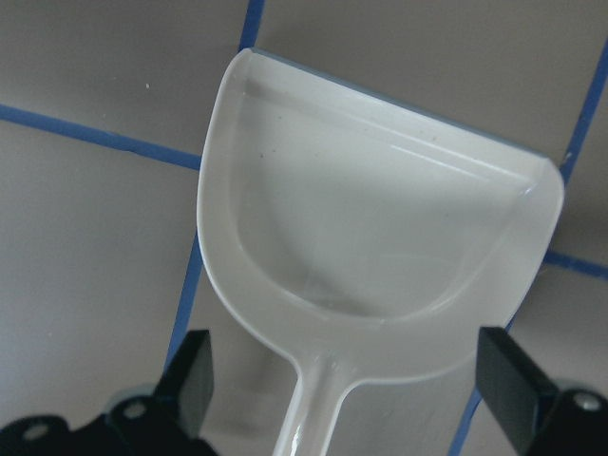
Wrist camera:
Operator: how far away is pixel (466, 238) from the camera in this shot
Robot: 31.1 centimetres.
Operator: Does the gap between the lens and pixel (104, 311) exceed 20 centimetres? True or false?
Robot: True.
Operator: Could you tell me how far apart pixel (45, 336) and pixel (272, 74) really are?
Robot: 24.4 centimetres.
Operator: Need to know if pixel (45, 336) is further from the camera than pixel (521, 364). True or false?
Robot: True.
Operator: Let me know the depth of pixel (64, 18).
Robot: 27.5 centimetres.
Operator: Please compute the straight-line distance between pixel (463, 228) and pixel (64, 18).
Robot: 29.3 centimetres.
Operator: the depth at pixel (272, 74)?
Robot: 28.2 centimetres.
